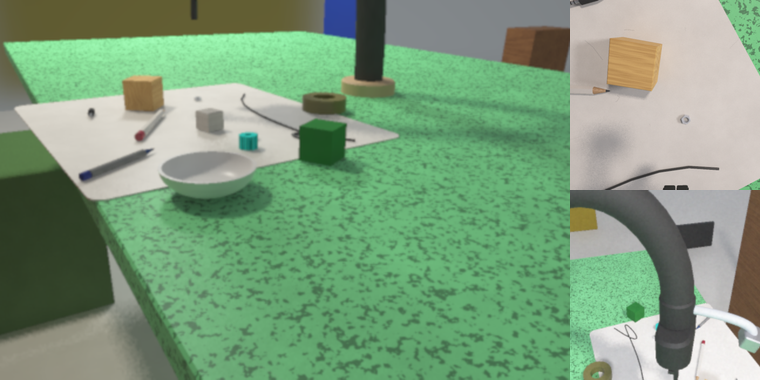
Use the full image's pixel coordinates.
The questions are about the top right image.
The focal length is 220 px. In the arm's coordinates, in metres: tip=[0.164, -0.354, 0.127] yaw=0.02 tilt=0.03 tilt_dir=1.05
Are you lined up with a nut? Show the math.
Nut: at (687, 121)
Spot straight below the gripper: (681, 119)
Gap right in the image ≈ 0.008 m
Gap up in the image ≈ -0.002 m
Image right, in the arm's axes = (cos(yaw), sin(yaw)) = (cos(0.02), sin(0.02)) = (1.000, 0.020)
Image up, in the arm's axes = (-sin(yaw), cos(yaw)) = (-0.020, 1.000)
Move = gap right · image right + gap up · image up = 0.008 · (1.000, 0.020) + (-0.002) · (-0.020, 1.000) = (0.008, -0.002) m
Target = tip + move = (0.164, -0.354) + (0.008, -0.002) = (0.172, -0.356) m
Length of the move = √(0.008² + (-0.002)²) = 0.008 m
Lined up (within 0.02 m)? 0.008 < 0.02, so yes
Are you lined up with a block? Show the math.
Block: at (633, 63)
Spot straight below the gripper: (681, 119)
Gap right in the image ≈ -0.041 m
Gap up in the image ≈ 0.073 m
Image right, in the arm's axes = (cos(yaw), sin(yaw)) = (cos(0.02), sin(0.02)) = (1.000, 0.020)
Image up, in the arm's axes = (-sin(yaw), cos(yaw)) = (-0.020, 1.000)
Move = gap right · image right + gap up · image up = -0.041 · (1.000, 0.020) + 0.073 · (-0.020, 1.000) = (-0.042, 0.072) m
Target = tip + move = (0.164, -0.354) + (-0.042, 0.072) = (0.122, -0.282) m
Length of the move = √((-0.042)² + 0.072²) = 0.083 m
Lined up (within 0.02 m)? 0.083 ≥ 0.02, so no
